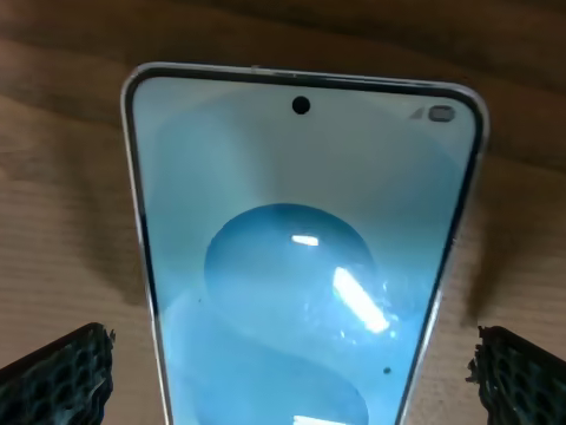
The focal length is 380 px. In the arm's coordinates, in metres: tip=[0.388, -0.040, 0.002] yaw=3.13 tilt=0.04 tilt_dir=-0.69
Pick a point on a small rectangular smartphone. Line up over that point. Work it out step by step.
Small rectangular smartphone: pixel (303, 169)
Going straight down, the gripper lands at: (288, 340)
Offset right in the picture ≈ 0.002 m
Offset up in the picture ≈ 0.045 m
Picture right, in the arm's axes = (cos(yaw), sin(yaw)) = (cos(3.13), sin(3.13)) = (-1.000, 0.012)
Picture up, in the arm's axes = (-sin(yaw), cos(yaw)) = (-0.012, -1.000)
Move = offset right × picture right + offset up × picture up = 0.002 × (-1.000, 0.012) + 0.045 × (-0.012, -1.000) = (-0.003, -0.045) m
Target = tip + move = (0.388, -0.040) + (-0.003, -0.045) = (0.385, -0.085) m
Distance to move = √((-0.003)² + (-0.045)²) = 0.045 m
Lined up to begin with (within 0.02 m)? 0.045 ≥ 0.02, so no
